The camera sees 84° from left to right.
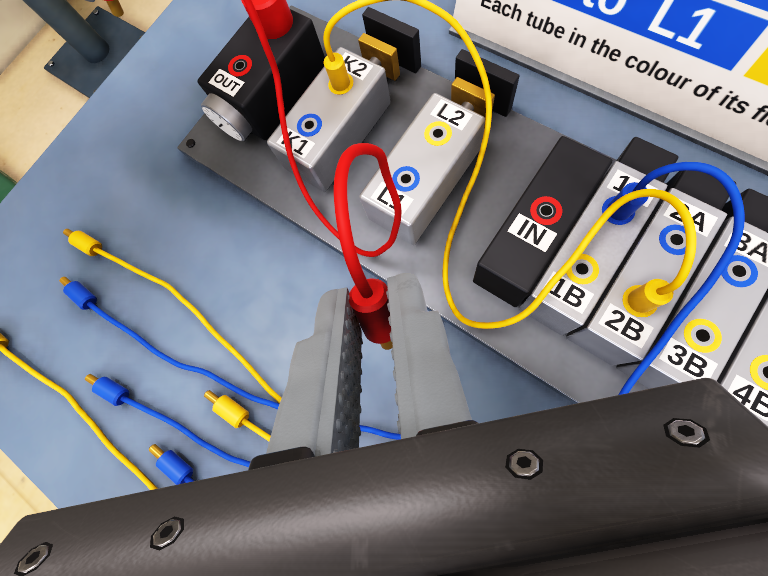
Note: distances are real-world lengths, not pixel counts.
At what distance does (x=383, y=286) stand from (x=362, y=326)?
0.018m

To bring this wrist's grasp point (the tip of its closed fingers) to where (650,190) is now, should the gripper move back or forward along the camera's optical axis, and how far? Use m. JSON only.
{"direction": "forward", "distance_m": 0.064}

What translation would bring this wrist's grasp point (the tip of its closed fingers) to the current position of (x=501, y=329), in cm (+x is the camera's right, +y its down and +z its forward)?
(8.6, 2.3, 14.4)

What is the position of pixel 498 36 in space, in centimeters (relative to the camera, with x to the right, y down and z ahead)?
(9.5, -20.9, 35.4)

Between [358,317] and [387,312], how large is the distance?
10 millimetres

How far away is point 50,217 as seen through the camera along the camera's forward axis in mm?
385

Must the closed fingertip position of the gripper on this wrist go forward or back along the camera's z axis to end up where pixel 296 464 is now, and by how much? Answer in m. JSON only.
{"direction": "back", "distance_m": 0.087}

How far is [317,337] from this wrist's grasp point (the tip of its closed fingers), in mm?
36

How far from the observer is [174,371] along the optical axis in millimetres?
334

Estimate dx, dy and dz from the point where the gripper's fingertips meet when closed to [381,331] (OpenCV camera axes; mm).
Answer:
(3, 9, -2)

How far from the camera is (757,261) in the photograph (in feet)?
0.792

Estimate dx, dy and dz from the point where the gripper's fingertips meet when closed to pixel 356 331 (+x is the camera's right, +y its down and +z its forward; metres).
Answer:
(-0.006, 0.008, -0.011)

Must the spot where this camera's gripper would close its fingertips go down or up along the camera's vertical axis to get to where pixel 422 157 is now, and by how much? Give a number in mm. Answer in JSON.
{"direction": "up", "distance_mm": 96}

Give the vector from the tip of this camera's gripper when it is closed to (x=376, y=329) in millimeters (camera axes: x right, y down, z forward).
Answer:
(1, 8, -4)

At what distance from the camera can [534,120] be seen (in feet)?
1.129

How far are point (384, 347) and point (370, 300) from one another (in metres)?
0.034

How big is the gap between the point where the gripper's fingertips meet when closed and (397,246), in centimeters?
17.4

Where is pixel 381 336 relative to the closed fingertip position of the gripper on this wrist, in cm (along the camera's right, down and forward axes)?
(0.3, 1.1, 0.0)

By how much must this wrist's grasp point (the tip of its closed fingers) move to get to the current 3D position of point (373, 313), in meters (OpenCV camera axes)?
(0.000, 0.002, -0.012)

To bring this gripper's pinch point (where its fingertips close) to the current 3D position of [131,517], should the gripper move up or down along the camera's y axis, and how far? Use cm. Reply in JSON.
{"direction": "down", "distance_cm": 2.8}
